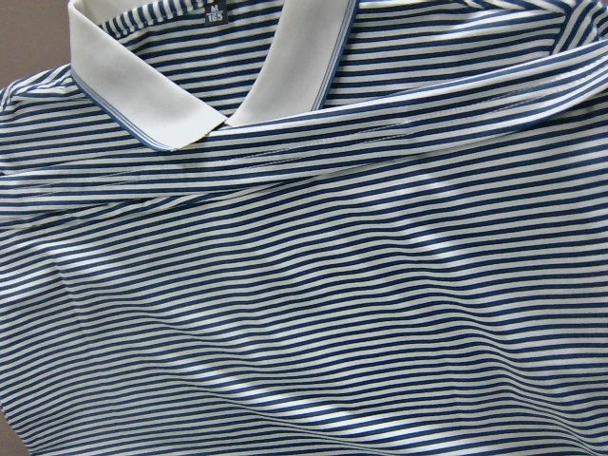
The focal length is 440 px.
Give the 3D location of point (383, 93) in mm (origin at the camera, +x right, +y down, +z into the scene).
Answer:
(54, -91, 301)

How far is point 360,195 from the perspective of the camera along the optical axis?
1.015 feet

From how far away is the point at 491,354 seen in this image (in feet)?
1.062

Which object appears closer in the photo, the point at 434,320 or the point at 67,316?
the point at 434,320

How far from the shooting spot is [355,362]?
34.5 cm

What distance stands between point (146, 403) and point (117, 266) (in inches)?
5.06

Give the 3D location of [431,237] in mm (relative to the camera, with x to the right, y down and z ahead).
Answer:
(89, 8, 310)

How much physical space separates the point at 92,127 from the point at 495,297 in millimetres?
326

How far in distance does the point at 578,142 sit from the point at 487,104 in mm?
63

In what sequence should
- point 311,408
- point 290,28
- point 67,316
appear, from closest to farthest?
point 290,28
point 311,408
point 67,316

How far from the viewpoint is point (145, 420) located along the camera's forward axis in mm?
392

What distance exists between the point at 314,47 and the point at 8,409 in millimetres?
431

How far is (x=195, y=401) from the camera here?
0.378 metres

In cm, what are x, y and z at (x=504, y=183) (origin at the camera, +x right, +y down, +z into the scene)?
(13.4, -2.9, 29.6)

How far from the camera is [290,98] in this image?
307 millimetres

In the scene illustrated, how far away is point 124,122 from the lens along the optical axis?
0.329 metres

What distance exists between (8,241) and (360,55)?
325mm

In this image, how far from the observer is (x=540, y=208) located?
0.296m

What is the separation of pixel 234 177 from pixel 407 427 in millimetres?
237

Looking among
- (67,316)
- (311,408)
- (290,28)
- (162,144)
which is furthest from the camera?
(67,316)

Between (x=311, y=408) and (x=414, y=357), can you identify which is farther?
(x=311, y=408)

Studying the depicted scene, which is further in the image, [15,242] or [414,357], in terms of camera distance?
[15,242]

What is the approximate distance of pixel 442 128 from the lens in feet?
0.956
